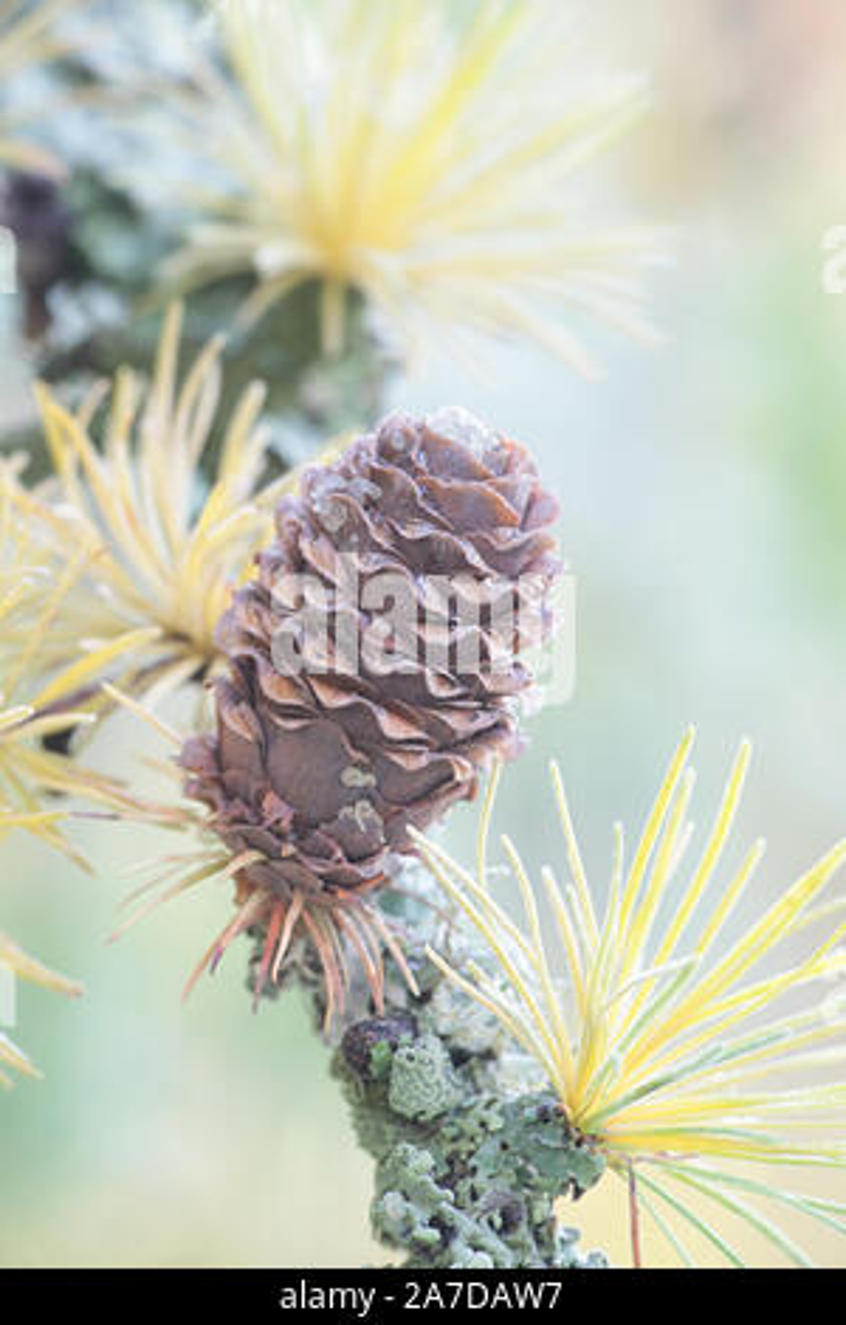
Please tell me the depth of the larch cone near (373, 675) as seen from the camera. 12.3 centimeters
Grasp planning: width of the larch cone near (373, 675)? 1.9 centimeters
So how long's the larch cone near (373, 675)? 3.6 centimeters
